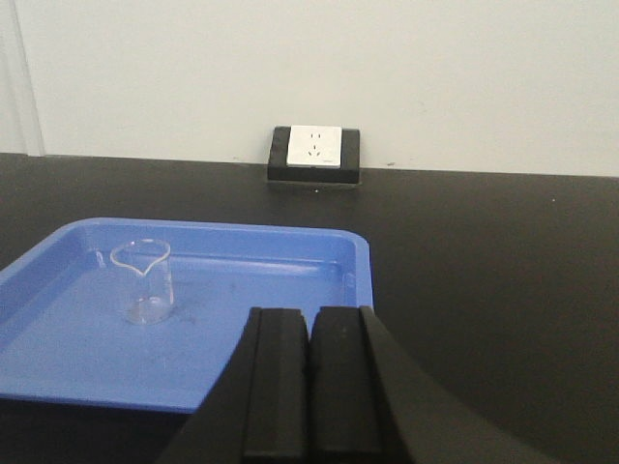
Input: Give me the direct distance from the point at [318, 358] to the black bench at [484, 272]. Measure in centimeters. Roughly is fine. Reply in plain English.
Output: The point at [318, 358] and the black bench at [484, 272] are 46 cm apart.
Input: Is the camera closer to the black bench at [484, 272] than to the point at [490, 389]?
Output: no
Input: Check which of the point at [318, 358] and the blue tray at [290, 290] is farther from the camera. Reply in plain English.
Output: Out of the point at [318, 358] and the blue tray at [290, 290], the one further from the camera is the blue tray at [290, 290].
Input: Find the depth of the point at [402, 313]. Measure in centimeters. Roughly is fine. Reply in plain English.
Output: The point at [402, 313] has a depth from the camera of 44 cm.
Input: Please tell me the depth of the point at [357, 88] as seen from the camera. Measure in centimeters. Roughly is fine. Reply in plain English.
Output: In this image, the depth of the point at [357, 88] is roughly 80 cm.
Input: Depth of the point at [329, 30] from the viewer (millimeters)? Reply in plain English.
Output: The point at [329, 30] is at a depth of 764 mm.
